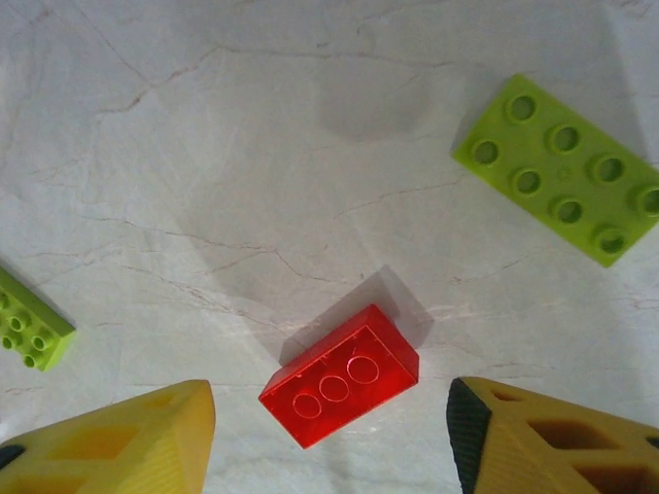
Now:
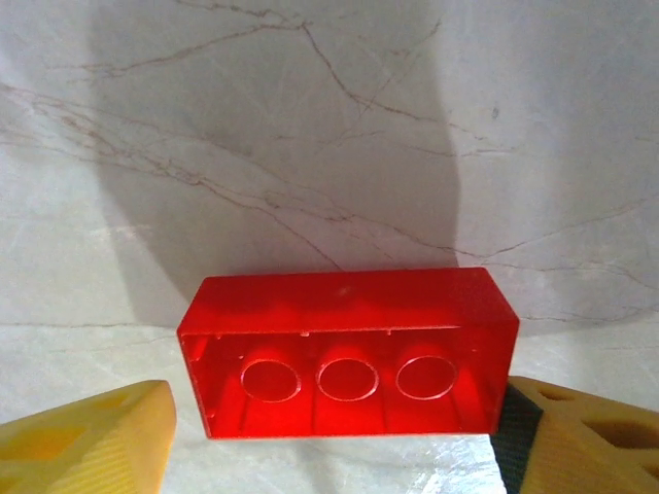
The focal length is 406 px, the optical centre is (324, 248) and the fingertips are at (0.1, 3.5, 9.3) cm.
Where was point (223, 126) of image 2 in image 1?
[249, 290]
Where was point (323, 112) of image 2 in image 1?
[288, 282]
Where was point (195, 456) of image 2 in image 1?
[255, 469]
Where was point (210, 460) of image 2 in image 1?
[264, 472]
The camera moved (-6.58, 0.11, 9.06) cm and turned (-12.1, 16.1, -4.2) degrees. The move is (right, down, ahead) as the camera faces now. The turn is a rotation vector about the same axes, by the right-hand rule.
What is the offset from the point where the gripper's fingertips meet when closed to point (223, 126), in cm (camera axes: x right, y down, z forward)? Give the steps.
In image 1: (249, 290)
Lens distortion: small
Corrected for the turn = (249, 290) rotated by (12.1, -16.1, 4.2) degrees = (120, 193)
Disparity in x = 120 - 223 = -103 px
Pixels from centre = 120 - 324 = -204 px
Depth = (focal length · move right - pixels from centre · move ahead) / disparity = (406 · (-6.58) - (-204) · 9.06) / (-103) = (-2671.48 - (-1848.24)) / (-103) = -823.24 / (-103) = 8.0 cm
Right of the camera = (x - centre x) · depth / focal length = (223 - 324) · 8.0 / 406 = -2.0 cm
Down from the camera = (y - centre y) · depth / focal length = (126 - 248) · 8.0 / 406 = -2.4 cm
Offset = (right, down, depth) - fingertips = (-2.0, -2.4, 8.0) - (0.1, 3.5, 9.3) = (-2.1, -5.9, -1.3) cm
Between the fingers? no
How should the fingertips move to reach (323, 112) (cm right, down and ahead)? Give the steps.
In image 1: (288, 282)
Lens distortion: small
Corrected for the turn = (288, 282) rotated by (12.1, -16.1, 4.2) degrees = (167, 187)
Disparity in x = 167 - 323 = -156 px
Pixels from centre = 167 - 324 = -157 px
Depth = (focal length · move right - pixels from centre · move ahead) / disparity = (406 · (-6.58) - (-157) · 9.06) / (-156) = (-2671.48 - (-1422.42)) / (-156) = -1249.06 / (-156) = 8.0 cm
Right of the camera = (x - centre x) · depth / focal length = (323 - 324) · 8.0 / 406 = 0.0 cm
Down from the camera = (y - centre y) · depth / focal length = (112 - 248) · 8.0 / 406 = -2.7 cm
Offset = (right, down, depth) - fingertips = (0.0, -2.7, 8.0) - (0.1, 3.5, 9.3) = (-0.1, -6.2, -1.3) cm
Between the fingers? no
